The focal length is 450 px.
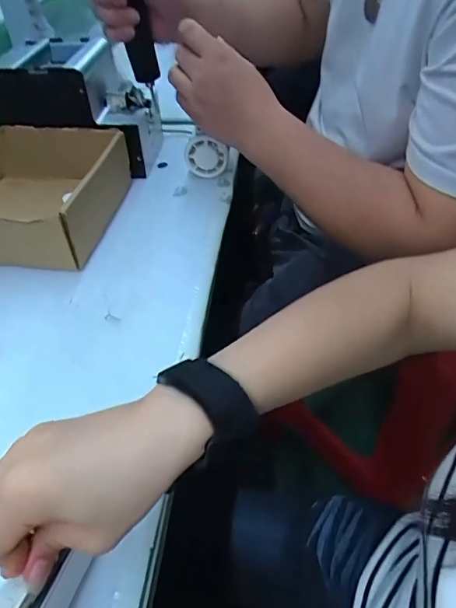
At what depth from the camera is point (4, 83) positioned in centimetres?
53.2

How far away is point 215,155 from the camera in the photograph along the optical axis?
583 mm

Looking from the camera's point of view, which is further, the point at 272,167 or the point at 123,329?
the point at 272,167

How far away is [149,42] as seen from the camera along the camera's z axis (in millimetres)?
543

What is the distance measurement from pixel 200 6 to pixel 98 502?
33.68 inches

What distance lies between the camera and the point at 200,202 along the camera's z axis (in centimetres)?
55.5

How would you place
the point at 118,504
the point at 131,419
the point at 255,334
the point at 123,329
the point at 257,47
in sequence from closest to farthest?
1. the point at 118,504
2. the point at 131,419
3. the point at 255,334
4. the point at 123,329
5. the point at 257,47

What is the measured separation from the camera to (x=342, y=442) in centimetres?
92.8

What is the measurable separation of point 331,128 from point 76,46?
0.365 metres

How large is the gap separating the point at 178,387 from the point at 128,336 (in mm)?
179

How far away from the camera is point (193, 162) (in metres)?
0.593

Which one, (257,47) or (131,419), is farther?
(257,47)

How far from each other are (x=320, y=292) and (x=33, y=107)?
454mm

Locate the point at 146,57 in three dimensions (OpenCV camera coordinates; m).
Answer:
(-0.100, -0.305, 0.553)

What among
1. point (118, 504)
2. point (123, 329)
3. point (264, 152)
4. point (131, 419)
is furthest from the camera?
point (264, 152)

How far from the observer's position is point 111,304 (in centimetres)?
43.9

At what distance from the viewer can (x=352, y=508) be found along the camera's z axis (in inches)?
18.65

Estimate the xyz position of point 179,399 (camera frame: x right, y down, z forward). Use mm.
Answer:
(-26, 50, 235)

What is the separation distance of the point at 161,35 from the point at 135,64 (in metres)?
0.053

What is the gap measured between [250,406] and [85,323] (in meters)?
0.240

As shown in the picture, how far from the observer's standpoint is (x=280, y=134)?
0.465 metres

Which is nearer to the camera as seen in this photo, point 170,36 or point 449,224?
point 449,224

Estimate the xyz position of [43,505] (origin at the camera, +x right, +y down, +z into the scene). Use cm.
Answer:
(-8.2, 9.0, 20.0)
